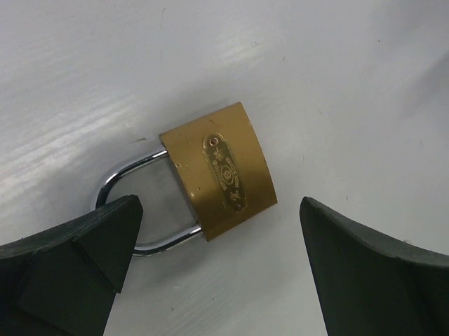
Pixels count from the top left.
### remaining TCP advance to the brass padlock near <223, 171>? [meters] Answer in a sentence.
The brass padlock near <223, 171> lies ahead of the gripper tips, along the gripper axis, by 0.014 metres.

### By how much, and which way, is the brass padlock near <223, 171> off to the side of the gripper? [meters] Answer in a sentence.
Laterally, the brass padlock near <223, 171> lies away from the gripper tips by 0.002 metres right.

